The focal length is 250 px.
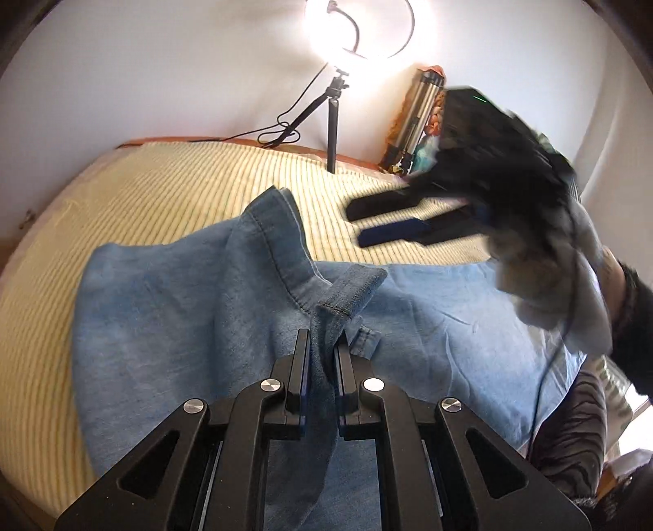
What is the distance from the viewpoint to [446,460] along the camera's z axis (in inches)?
1.84

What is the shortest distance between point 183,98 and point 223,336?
516mm

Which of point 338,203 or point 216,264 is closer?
point 216,264

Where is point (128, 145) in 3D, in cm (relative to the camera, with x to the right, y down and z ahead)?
(-35.8, -22.5, 31.6)

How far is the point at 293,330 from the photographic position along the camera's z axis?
0.150 meters

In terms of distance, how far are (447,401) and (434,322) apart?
15.1 centimetres

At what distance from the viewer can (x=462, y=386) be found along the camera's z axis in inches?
6.41

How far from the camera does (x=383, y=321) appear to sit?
0.191m

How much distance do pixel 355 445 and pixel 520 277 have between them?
14.1 centimetres

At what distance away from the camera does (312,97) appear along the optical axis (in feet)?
1.500

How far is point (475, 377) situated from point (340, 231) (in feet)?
0.714

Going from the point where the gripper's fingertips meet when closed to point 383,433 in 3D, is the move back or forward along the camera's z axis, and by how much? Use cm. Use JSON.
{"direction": "back", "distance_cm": 7.4}

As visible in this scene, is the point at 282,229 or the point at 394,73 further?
the point at 394,73

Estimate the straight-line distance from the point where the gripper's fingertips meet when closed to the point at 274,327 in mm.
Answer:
34

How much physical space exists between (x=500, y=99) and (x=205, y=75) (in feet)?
2.657

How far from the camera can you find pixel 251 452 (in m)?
0.046

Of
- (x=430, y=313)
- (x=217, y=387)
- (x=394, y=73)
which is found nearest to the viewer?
(x=217, y=387)

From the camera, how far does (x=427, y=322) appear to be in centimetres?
19.9

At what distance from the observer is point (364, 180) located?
0.472 meters

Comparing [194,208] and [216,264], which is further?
[194,208]

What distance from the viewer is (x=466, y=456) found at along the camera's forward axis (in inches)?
1.63

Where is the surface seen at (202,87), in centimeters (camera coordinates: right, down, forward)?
(-24.9, -37.0, 37.2)

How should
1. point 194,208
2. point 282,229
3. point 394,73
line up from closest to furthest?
1. point 282,229
2. point 194,208
3. point 394,73

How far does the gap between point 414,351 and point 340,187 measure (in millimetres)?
303

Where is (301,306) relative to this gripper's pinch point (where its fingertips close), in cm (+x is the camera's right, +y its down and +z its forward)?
(-1.4, -0.9, 3.2)

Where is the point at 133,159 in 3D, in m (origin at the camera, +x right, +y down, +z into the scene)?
(-0.294, -0.167, 0.279)

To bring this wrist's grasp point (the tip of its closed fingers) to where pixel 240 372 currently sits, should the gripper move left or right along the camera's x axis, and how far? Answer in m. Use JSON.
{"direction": "left", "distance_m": 0.045}
